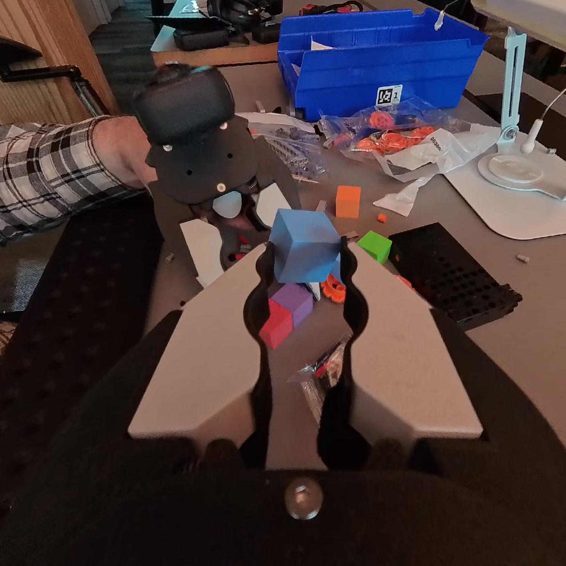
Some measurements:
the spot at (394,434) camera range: 6.5 cm
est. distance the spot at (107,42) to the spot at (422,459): 479.5 cm
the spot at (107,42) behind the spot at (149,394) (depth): 351.6 cm
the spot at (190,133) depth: 15.4 cm
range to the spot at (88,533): 4.9 cm
